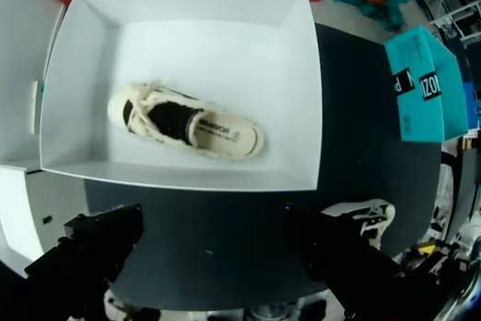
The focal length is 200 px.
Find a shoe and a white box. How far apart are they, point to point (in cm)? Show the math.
Shoe: at (152, 111), depth ≈ 27.9 cm
White box: at (228, 39), depth ≈ 33.9 cm
Gap in the image plane ≈ 19.1 cm
Depth gap = 33.9 − 27.9 = 6.0 cm
Straight-line distance = √(gap in the image plane² + depth gap²) = √(19.1² + 6.0²) = 20.0 cm
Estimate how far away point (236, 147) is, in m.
0.312
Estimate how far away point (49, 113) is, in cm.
21.6
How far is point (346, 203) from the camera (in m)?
0.346
